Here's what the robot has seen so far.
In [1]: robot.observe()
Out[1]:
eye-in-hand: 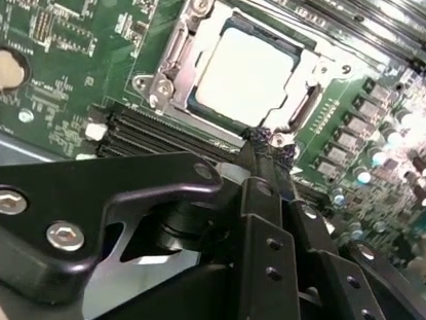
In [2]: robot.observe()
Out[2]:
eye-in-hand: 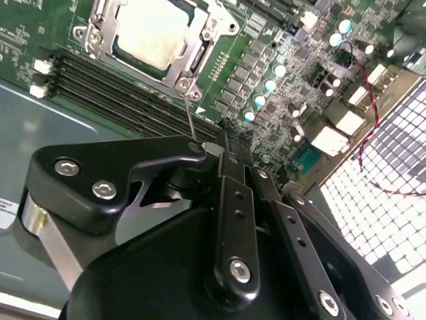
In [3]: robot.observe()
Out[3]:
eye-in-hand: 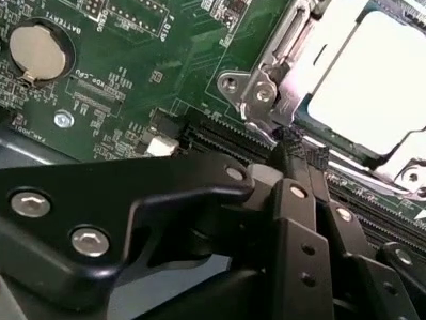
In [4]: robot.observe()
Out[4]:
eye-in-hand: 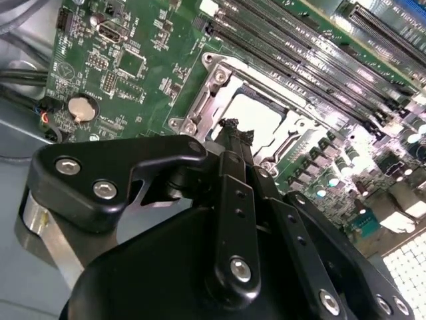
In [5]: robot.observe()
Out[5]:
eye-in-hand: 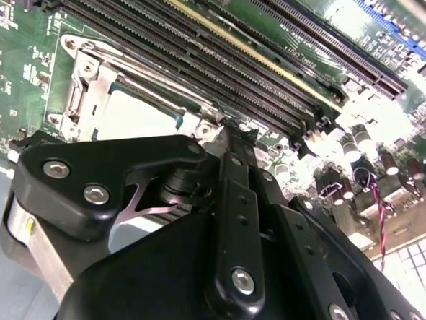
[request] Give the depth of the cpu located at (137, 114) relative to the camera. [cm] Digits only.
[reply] 15.8
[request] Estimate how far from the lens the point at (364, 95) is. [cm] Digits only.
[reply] 14.0
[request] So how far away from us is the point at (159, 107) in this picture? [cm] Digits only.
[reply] 15.6
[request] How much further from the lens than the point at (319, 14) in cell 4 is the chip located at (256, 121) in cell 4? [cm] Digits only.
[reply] 4.1
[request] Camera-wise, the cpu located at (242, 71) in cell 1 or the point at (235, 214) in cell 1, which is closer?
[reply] point at (235, 214) in cell 1
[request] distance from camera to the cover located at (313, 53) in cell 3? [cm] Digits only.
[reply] 14.6
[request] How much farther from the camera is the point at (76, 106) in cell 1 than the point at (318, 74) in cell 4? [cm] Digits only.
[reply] 5.5
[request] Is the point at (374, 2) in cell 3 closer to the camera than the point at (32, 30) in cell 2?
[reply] yes
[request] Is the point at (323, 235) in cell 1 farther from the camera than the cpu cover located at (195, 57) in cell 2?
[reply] no
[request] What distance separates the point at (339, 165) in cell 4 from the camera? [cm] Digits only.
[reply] 21.7
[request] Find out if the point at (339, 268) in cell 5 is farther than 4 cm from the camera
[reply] yes
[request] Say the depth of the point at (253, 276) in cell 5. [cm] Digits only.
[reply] 6.6
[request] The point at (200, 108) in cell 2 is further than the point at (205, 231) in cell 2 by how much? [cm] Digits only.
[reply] 13.6
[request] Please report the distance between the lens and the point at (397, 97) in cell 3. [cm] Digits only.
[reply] 14.8
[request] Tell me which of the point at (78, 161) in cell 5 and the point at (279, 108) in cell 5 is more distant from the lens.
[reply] point at (279, 108) in cell 5
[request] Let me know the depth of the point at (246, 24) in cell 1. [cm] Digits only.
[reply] 20.2
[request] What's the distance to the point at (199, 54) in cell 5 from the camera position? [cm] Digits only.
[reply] 13.6
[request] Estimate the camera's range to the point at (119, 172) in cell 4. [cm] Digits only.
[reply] 8.0
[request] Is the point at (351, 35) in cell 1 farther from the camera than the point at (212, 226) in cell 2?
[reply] yes
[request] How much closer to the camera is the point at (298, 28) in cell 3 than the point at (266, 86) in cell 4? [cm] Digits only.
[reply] 3.9
